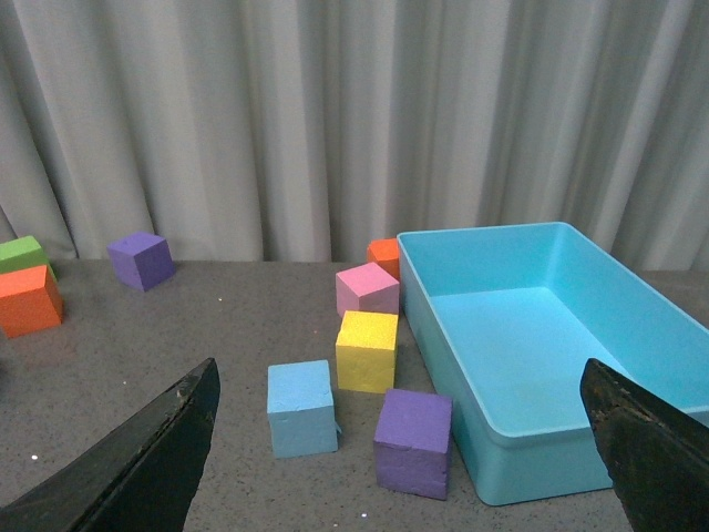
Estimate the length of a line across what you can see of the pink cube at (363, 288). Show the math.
True span ≈ 8.0 cm
Edges: (336, 290), (399, 287)
Span in pixels = √((399 - 336)² + (290 - 287)²) = 63 px
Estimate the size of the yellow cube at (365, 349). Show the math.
True span ≈ 8.1 cm
Edges: (363, 390), (368, 313)
Span in pixels = √((368 - 363)² + (390 - 313)²) = 77 px
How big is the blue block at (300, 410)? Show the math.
True span ≈ 8.2 cm
Edges: (295, 363), (306, 455)
Span in pixels = √((306 - 295)² + (455 - 363)²) = 93 px
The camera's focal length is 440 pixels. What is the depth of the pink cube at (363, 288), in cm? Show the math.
Depth = focal length · true span / span in pixels = 440 · 8.0 / 63 = 55.9 cm
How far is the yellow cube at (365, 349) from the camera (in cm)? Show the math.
Depth = focal length · true span / span in pixels = 440 · 8.1 / 77 = 46.3 cm
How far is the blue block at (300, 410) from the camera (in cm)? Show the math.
Depth = focal length · true span / span in pixels = 440 · 8.2 / 93 = 38.8 cm
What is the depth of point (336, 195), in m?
0.706
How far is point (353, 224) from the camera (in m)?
0.734
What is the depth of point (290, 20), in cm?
54.1
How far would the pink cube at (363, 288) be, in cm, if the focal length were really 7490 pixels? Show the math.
Depth = focal length · true span / span in pixels = 7490 · 8.0 / 63 = 951.1 cm
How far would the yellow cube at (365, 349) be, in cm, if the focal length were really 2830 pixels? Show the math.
Depth = focal length · true span / span in pixels = 2830 · 8.1 / 77 = 297.7 cm
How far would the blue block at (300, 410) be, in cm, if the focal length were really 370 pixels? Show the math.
Depth = focal length · true span / span in pixels = 370 · 8.2 / 93 = 32.6 cm
